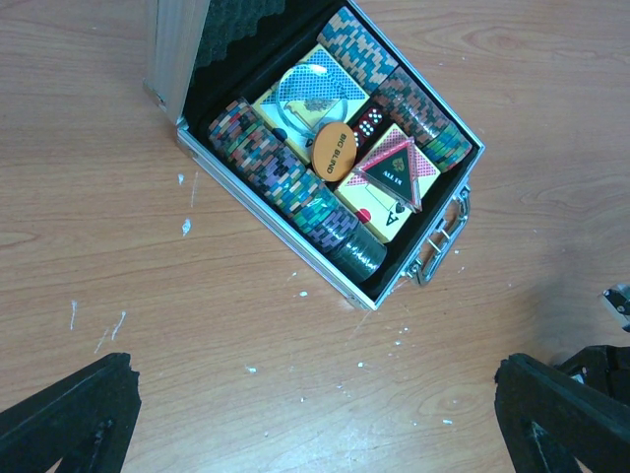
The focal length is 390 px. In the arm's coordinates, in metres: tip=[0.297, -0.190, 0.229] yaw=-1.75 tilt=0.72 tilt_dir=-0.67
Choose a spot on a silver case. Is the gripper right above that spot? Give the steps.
Silver case: at (175, 20)
Spot straight below the gripper: (209, 333)
Offset right in the image ≈ -0.041 m
Offset up in the image ≈ 0.146 m
Image right, in the arm's axes = (cos(yaw), sin(yaw)) = (cos(-1.75), sin(-1.75)) = (-0.178, -0.984)
Image up, in the arm's axes = (-sin(yaw), cos(yaw)) = (0.984, -0.178)
Move = offset right * image right + offset up * image up = -0.041 * (-0.178, -0.984) + 0.146 * (0.984, -0.178) = (0.151, 0.014) m
Goal = tip + move = (0.297, -0.190) + (0.151, 0.014) = (0.448, -0.176) m
Distance to move = sqrt(0.151^2 + 0.014^2) = 0.152 m
Lined up (within 0.02 m)? 0.152 >= 0.02, so no
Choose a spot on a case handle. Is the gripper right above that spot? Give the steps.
Case handle: at (420, 271)
Spot straight below the gripper: (209, 333)
Offset right in the image ≈ 0.177 m
Offset up in the image ≈ 0.052 m
Image right, in the arm's axes = (cos(yaw), sin(yaw)) = (cos(-1.75), sin(-1.75)) = (-0.178, -0.984)
Image up, in the arm's axes = (-sin(yaw), cos(yaw)) = (0.984, -0.178)
Move = offset right * image right + offset up * image up = 0.177 * (-0.178, -0.984) + 0.052 * (0.984, -0.178) = (0.020, -0.183) m
Goal = tip + move = (0.297, -0.190) + (0.020, -0.183) = (0.317, -0.373) m
Distance to move = sqrt(0.020^2 + (-0.183)^2) = 0.184 m
Lined up (within 0.02 m)? 0.184 >= 0.02, so no
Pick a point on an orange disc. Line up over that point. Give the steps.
Orange disc: at (336, 143)
Spot straight below the gripper: (209, 333)
Offset right in the image ≈ 0.088 m
Offset up in the image ≈ 0.152 m
Image right, in the arm's axes = (cos(yaw), sin(yaw)) = (cos(-1.75), sin(-1.75)) = (-0.178, -0.984)
Image up, in the arm's axes = (-sin(yaw), cos(yaw)) = (0.984, -0.178)
Move = offset right * image right + offset up * image up = 0.088 * (-0.178, -0.984) + 0.152 * (0.984, -0.178) = (0.134, -0.114) m
Goal = tip + move = (0.297, -0.190) + (0.134, -0.114) = (0.431, -0.304) m
Distance to move = sqrt(0.134^2 + (-0.114)^2) = 0.176 m
Already lined up (within 0.02 m)? 0.176 >= 0.02, so no
